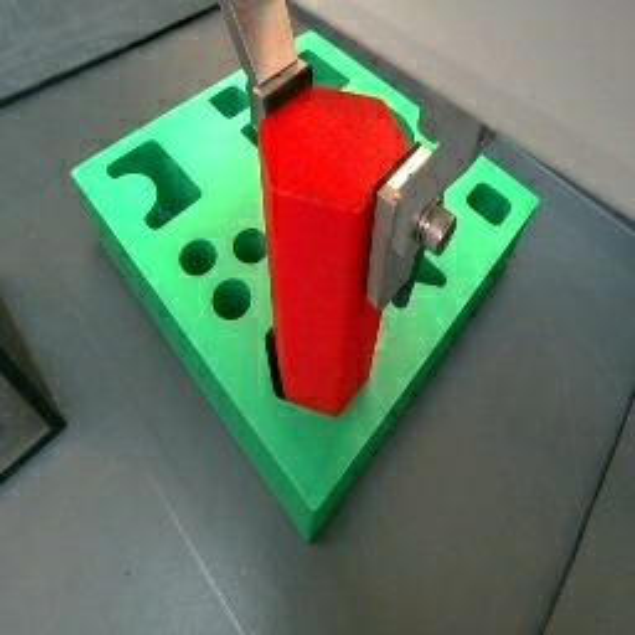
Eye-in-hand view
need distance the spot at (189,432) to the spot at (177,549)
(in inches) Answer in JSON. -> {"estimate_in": 1.9}
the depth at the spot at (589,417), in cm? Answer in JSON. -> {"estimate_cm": 25.3}
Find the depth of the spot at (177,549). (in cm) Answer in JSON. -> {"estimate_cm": 20.3}
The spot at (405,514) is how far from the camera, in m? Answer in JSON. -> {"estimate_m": 0.218}
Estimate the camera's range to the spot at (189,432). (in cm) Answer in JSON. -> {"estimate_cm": 23.1}
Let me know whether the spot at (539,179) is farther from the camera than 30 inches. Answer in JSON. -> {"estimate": false}
